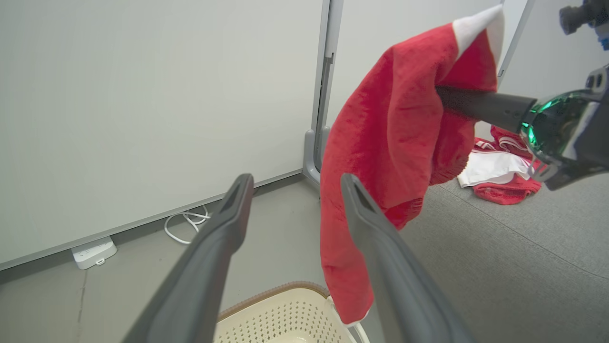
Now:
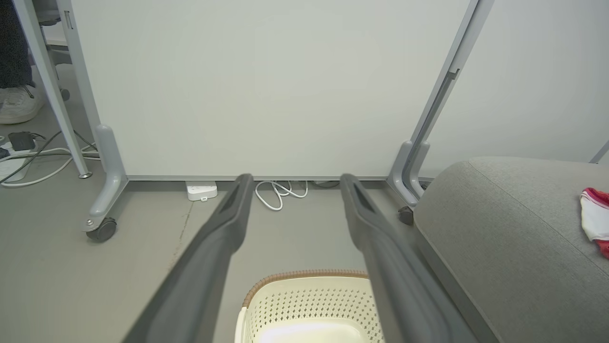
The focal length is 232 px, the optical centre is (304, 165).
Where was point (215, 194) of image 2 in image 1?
[113, 251]
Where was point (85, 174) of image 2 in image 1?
out of view
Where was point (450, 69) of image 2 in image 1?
[325, 55]
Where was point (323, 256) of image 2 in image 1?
[256, 273]
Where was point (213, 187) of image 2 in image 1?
[108, 244]
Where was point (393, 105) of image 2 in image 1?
[283, 99]
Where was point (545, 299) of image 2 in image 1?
[446, 248]
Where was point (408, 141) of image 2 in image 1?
[309, 130]
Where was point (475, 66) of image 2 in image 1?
[346, 47]
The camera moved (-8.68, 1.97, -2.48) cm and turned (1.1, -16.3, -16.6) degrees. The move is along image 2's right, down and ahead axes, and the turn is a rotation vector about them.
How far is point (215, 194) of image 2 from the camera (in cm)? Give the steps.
Same point in image 1: (113, 251)
Lens distortion: too large to triangulate
Depth ≈ 78.9 cm
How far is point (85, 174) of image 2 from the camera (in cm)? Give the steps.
Same point in image 1: out of view, so can't triangulate
Depth ≈ 77.4 cm
